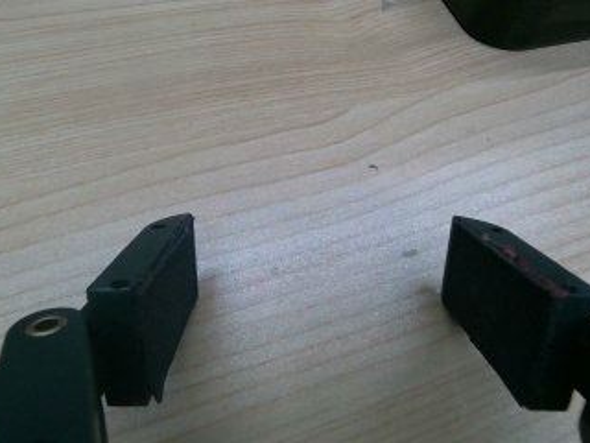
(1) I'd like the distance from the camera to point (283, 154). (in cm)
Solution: Roughly 12.9 cm.
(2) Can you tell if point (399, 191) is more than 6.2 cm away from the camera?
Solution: yes
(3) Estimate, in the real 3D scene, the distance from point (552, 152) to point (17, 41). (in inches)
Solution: The distance is about 7.9 in.
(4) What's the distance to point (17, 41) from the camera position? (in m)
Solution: 0.153 m or so.
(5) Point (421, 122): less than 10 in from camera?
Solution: yes
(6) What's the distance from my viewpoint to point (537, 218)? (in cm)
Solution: 12.0 cm.
